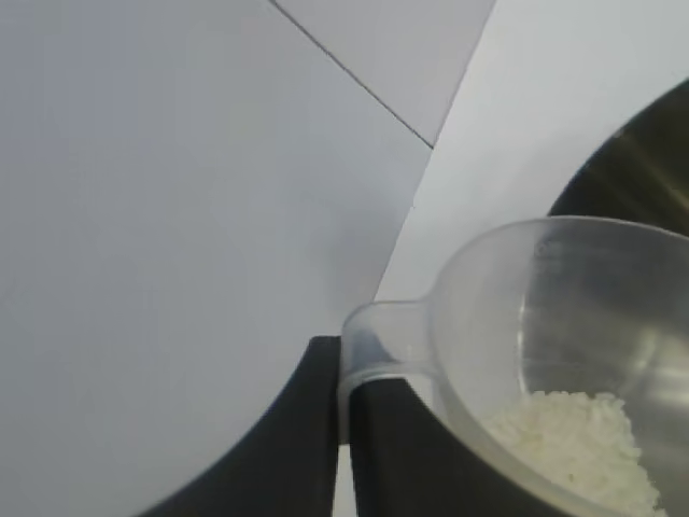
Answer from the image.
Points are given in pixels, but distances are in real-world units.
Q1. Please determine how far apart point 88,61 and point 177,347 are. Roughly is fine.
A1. roughly 19 cm

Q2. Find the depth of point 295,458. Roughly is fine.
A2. roughly 7 cm

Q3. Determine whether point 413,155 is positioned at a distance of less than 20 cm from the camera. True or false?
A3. false

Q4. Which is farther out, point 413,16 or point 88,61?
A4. point 413,16

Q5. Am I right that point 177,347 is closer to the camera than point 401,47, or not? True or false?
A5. true

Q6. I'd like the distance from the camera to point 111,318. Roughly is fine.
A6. roughly 35 cm

